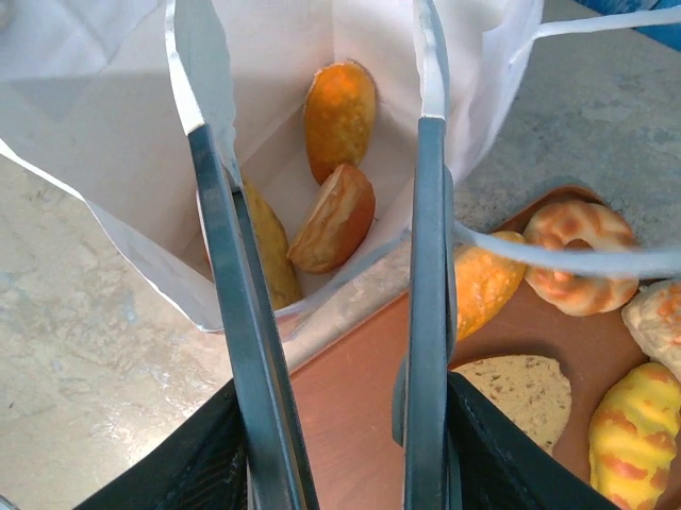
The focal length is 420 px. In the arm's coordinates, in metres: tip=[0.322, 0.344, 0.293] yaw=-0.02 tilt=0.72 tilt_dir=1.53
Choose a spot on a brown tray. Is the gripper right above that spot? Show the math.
Brown tray: at (351, 394)
Where the gripper would land: (344, 363)
Error right in the picture ≈ 0.006 m
Error up in the picture ≈ -0.027 m
Picture right, in the arm's axes = (cos(yaw), sin(yaw)) = (cos(-0.02), sin(-0.02)) = (1.000, -0.020)
Picture up, in the arm's axes = (-sin(yaw), cos(yaw)) = (0.020, 1.000)
Move = error right × picture right + error up × picture up = 0.006 × (1.000, -0.020) + (-0.027) × (0.020, 1.000) = (0.005, -0.027) m
Goal = tip + move = (0.322, 0.344) + (0.005, -0.027) = (0.327, 0.317) m
Length of the move = √(0.005² + (-0.027)²) = 0.027 m
Lined up (within 0.02 m)? 0.027 ≥ 0.02, so no
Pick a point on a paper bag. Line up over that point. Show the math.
Paper bag: at (108, 159)
Where the gripper would land: (344, 363)
Error right in the picture ≈ -0.115 m
Error up in the picture ≈ 0.102 m
Picture right, in the arm's axes = (cos(yaw), sin(yaw)) = (cos(-0.02), sin(-0.02)) = (1.000, -0.020)
Picture up, in the arm's axes = (-sin(yaw), cos(yaw)) = (0.020, 1.000)
Move = error right × picture right + error up × picture up = -0.115 × (1.000, -0.020) + 0.102 × (0.020, 1.000) = (-0.113, 0.104) m
Goal = tip + move = (0.322, 0.344) + (-0.113, 0.104) = (0.209, 0.448) m
Length of the move = √((-0.113)² + 0.104²) = 0.154 m
Lined up before moving (within 0.02 m)? 0.154 ≥ 0.02, so no
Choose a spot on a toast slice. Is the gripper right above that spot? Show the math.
Toast slice: at (521, 388)
Where the gripper would land: (344, 363)
Error right in the picture ≈ 0.144 m
Error up in the picture ≈ -0.021 m
Picture right, in the arm's axes = (cos(yaw), sin(yaw)) = (cos(-0.02), sin(-0.02)) = (1.000, -0.020)
Picture up, in the arm's axes = (-sin(yaw), cos(yaw)) = (0.020, 1.000)
Move = error right × picture right + error up × picture up = 0.144 × (1.000, -0.020) + (-0.021) × (0.020, 1.000) = (0.144, -0.024) m
Goal = tip + move = (0.322, 0.344) + (0.144, -0.024) = (0.466, 0.320) m
Length of the move = √(0.144² + (-0.024)²) = 0.146 m
Lined up (within 0.02 m)? 0.146 ≥ 0.02, so no
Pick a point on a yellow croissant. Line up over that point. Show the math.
Yellow croissant: at (633, 426)
Where the gripper would land: (344, 363)
Error right in the picture ≈ 0.224 m
Error up in the picture ≈ -0.050 m
Picture right, in the arm's axes = (cos(yaw), sin(yaw)) = (cos(-0.02), sin(-0.02)) = (1.000, -0.020)
Picture up, in the arm's axes = (-sin(yaw), cos(yaw)) = (0.020, 1.000)
Move = error right × picture right + error up × picture up = 0.224 × (1.000, -0.020) + (-0.050) × (0.020, 1.000) = (0.223, -0.054) m
Goal = tip + move = (0.322, 0.344) + (0.223, -0.054) = (0.545, 0.290) m
Length of the move = √(0.223² + (-0.054)²) = 0.229 m
Lined up before moving (within 0.02 m)? 0.229 ≥ 0.02, so no
